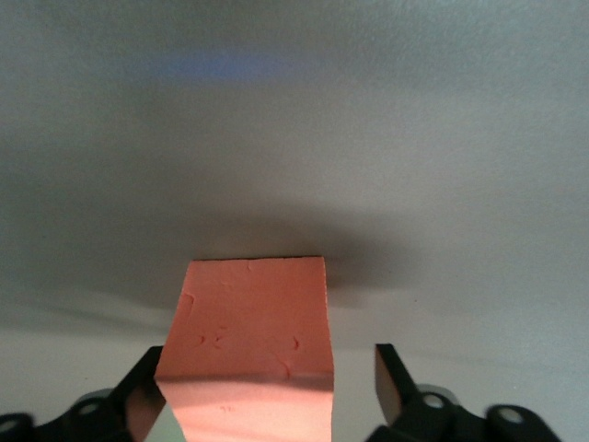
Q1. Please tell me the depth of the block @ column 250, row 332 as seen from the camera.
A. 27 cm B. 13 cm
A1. B. 13 cm

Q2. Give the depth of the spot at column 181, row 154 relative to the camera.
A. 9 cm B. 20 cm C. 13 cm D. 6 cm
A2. C. 13 cm

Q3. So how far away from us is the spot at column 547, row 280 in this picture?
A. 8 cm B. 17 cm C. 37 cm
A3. B. 17 cm

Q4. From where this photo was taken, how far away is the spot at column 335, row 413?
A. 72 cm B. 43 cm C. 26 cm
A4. C. 26 cm

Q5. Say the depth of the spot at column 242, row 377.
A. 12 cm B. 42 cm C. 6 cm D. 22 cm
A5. A. 12 cm

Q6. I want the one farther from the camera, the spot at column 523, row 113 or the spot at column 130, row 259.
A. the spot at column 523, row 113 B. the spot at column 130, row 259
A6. B. the spot at column 130, row 259

